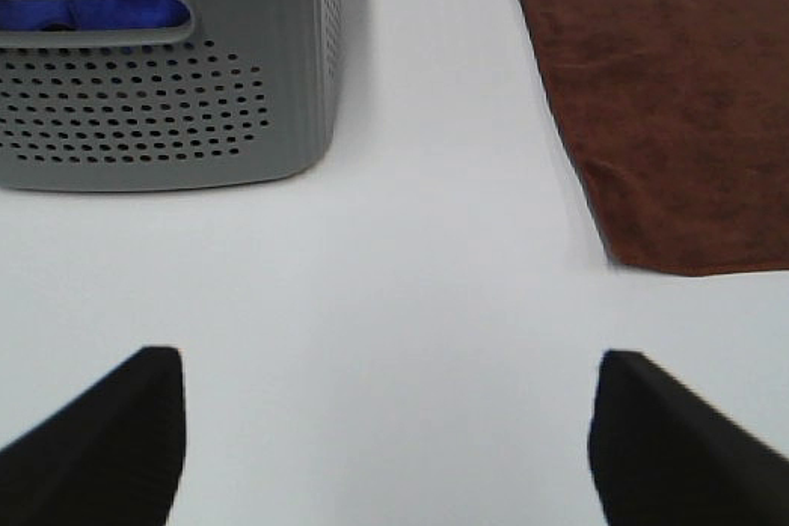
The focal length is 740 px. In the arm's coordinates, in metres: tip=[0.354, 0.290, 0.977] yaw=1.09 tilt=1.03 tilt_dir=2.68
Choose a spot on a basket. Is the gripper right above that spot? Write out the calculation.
Basket: pixel (139, 104)
Where the gripper would land: below the image
Offset right in the image ≈ -0.138 m
Offset up in the image ≈ 0.246 m
Image right, in the arm's axes = (cos(yaw), sin(yaw)) = (cos(1.09), sin(1.09)) = (0.462, 0.887)
Image up, in the arm's axes = (-sin(yaw), cos(yaw)) = (-0.887, 0.462)
Move = offset right × image right + offset up × image up = -0.138 × (0.462, 0.887) + 0.246 × (-0.887, 0.462) = (-0.282, -0.009) m
Target = tip + move = (0.354, 0.290) + (-0.282, -0.009) = (0.072, 0.281) m
Length of the move = √((-0.282)² + (-0.009)²) = 0.282 m
Lined up (within 0.02 m)? 0.282 ≥ 0.02, so no
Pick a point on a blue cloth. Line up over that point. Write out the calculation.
Blue cloth: pixel (80, 17)
Where the gripper would land: below the image
Offset right in the image ≈ -0.162 m
Offset up in the image ≈ 0.270 m
Image right, in the arm's axes = (cos(yaw), sin(yaw)) = (cos(1.09), sin(1.09)) = (0.462, 0.887)
Image up, in the arm's axes = (-sin(yaw), cos(yaw)) = (-0.887, 0.462)
Move = offset right × image right + offset up × image up = -0.162 × (0.462, 0.887) + 0.270 × (-0.887, 0.462) = (-0.314, -0.019) m
Target = tip + move = (0.354, 0.290) + (-0.314, -0.019) = (0.040, 0.271) m
Length of the move = √((-0.314)² + (-0.019)²) = 0.315 m
Already lined up (within 0.02 m)? 0.315 ≥ 0.02, so no
